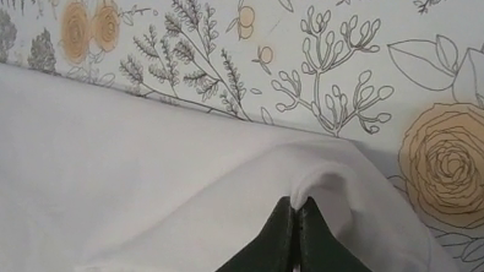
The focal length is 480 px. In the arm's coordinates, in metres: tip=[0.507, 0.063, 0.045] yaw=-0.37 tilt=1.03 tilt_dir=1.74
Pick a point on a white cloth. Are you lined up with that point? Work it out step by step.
White cloth: at (79, 185)
Going straight down, the gripper lands at: (352, 196)
Error right in the image ≈ -0.214 m
Error up in the image ≈ -0.013 m, ignoring height (the point only appears above the landing spot because of the viewpoint)
Image right, in the arm's axes = (cos(yaw), sin(yaw)) = (cos(-0.37), sin(-0.37)) = (0.932, -0.362)
Image up, in the arm's axes = (-sin(yaw), cos(yaw)) = (0.362, 0.932)
Move = error right * image right + error up * image up = -0.214 * (0.932, -0.362) + (-0.013) * (0.362, 0.932) = (-0.204, 0.065) m
Target = tip + move = (0.507, 0.063) + (-0.204, 0.065) = (0.303, 0.128) m
Length of the move = sqrt((-0.204)^2 + 0.065^2) = 0.214 m
Lined up (within 0.02 m)? 0.214 >= 0.02, so no
